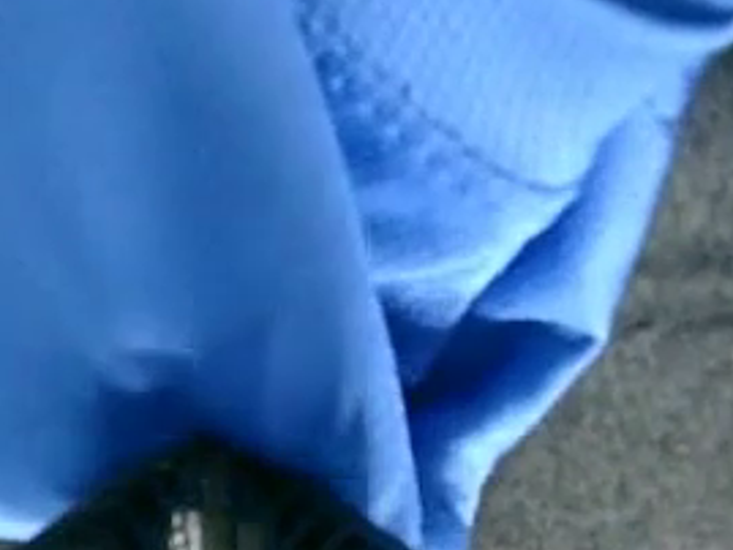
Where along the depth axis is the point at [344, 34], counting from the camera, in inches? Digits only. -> 4
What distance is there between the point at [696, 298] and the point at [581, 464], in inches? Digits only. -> 1
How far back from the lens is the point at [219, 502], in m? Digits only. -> 0.12
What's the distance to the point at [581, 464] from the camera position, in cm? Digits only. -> 15
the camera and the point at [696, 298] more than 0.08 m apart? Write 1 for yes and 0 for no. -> 1
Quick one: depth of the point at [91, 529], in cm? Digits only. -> 11
